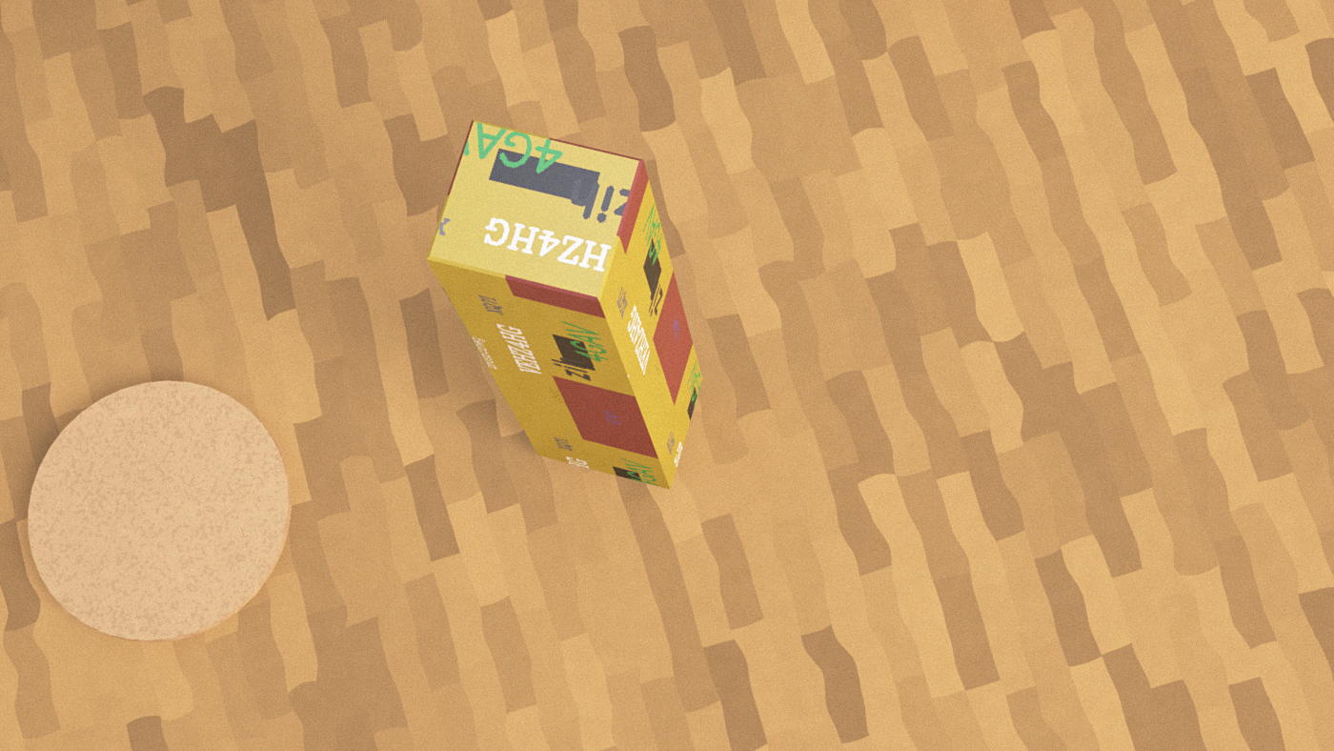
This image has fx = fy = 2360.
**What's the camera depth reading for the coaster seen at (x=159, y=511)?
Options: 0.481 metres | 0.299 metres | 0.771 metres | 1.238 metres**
0.771 metres

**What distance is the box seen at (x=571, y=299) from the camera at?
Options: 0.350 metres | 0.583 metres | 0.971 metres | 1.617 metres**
0.583 metres

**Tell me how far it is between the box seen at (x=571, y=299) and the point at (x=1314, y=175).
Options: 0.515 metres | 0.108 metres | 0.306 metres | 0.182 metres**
0.306 metres

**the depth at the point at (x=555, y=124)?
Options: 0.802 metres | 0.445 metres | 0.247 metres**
0.802 metres

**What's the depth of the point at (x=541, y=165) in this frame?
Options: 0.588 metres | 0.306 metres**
0.588 metres

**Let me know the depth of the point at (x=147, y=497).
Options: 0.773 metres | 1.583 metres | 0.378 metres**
0.773 metres

